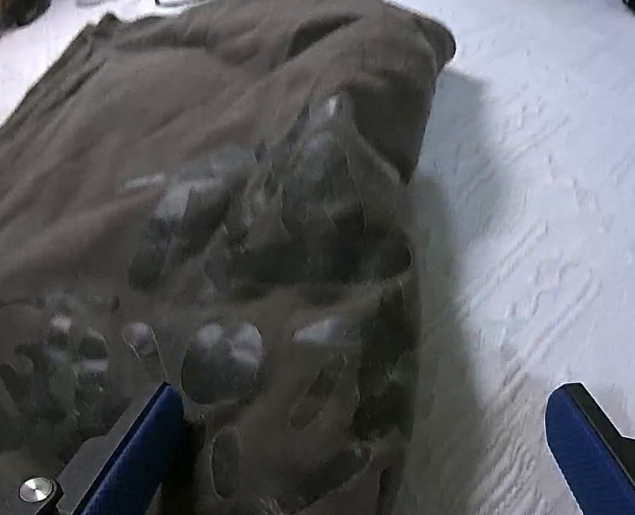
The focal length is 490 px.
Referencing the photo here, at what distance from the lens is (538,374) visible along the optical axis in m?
0.139

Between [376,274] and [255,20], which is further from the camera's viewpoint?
[255,20]

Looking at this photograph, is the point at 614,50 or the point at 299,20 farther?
the point at 614,50

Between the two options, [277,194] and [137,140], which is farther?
[137,140]

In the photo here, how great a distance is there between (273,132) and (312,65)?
0.037m

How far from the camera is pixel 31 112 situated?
23.7 centimetres

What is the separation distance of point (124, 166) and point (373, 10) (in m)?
0.132

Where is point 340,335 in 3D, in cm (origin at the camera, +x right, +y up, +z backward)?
(0.6, -2.0, -12.2)

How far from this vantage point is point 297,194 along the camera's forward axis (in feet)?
0.481

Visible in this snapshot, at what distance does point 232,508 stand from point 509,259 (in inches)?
4.92

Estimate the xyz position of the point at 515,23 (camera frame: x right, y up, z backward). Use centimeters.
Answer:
(13.6, 16.7, -29.7)

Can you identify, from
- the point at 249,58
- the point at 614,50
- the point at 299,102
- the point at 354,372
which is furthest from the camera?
the point at 614,50

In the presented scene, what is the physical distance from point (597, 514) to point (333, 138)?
0.129 metres

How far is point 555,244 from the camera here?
0.170 m

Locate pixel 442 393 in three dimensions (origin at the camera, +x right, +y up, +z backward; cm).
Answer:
(3.7, -4.1, -13.9)

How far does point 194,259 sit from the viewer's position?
153mm

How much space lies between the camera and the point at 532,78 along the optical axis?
24.7 cm

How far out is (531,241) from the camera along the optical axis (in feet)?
0.566

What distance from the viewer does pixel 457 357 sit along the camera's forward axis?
14.6 cm

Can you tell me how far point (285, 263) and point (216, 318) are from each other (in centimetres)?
2.6

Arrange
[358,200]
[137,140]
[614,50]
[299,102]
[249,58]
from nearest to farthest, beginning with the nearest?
[358,200] → [299,102] → [137,140] → [249,58] → [614,50]

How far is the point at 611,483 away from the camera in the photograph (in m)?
0.073
